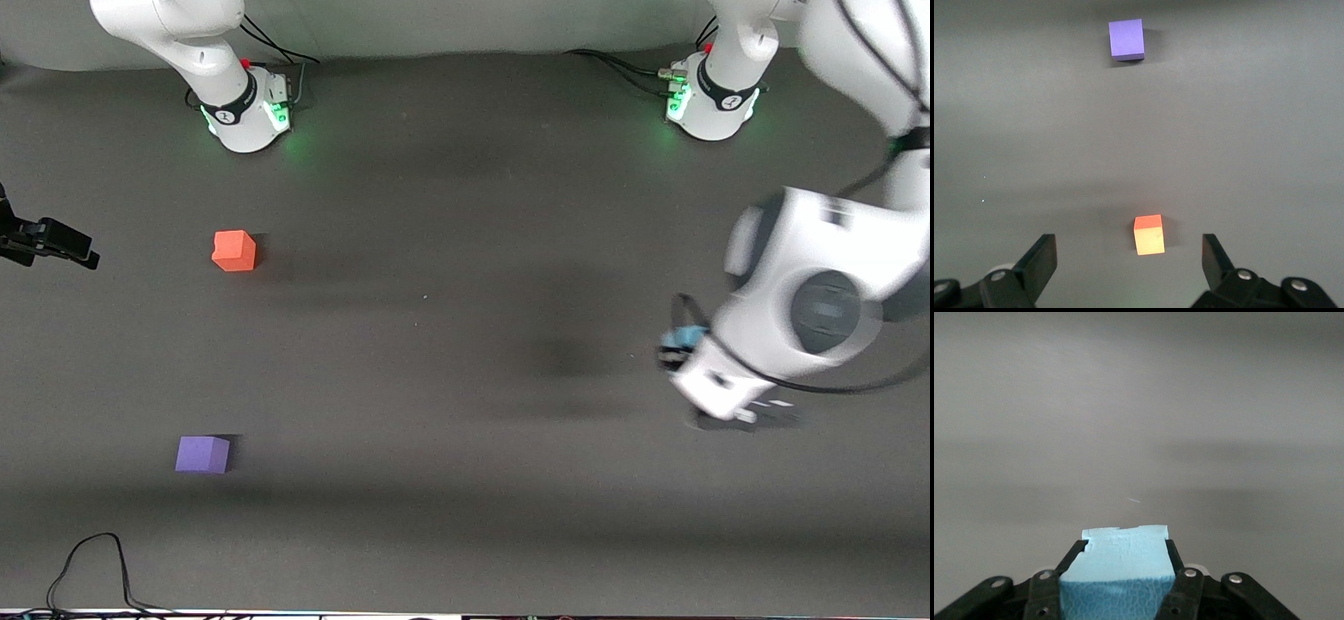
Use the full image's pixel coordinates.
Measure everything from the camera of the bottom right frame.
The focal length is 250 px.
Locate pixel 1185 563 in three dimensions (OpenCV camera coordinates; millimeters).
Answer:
(79, 168, 440)

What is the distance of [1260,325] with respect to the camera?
336mm

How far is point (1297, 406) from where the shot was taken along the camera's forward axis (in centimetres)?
36.1

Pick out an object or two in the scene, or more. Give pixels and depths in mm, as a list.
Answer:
- light blue block [1119, 568]: 120 mm

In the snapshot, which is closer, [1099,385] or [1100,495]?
[1099,385]

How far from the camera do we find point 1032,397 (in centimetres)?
37.9

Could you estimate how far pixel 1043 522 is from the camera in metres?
0.433

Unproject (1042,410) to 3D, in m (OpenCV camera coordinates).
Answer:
(-0.152, -0.090, 0.383)

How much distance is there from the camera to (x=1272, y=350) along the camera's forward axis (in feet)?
1.127

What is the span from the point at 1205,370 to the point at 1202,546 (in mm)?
285

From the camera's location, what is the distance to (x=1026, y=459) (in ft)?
1.331

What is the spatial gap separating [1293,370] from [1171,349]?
17.6cm

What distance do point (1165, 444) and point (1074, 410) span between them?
0.149 metres

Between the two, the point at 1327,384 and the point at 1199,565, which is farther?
the point at 1199,565

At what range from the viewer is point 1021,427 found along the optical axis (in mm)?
392

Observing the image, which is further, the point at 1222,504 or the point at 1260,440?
the point at 1222,504

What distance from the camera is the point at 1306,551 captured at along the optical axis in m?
0.421

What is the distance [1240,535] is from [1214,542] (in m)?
0.045
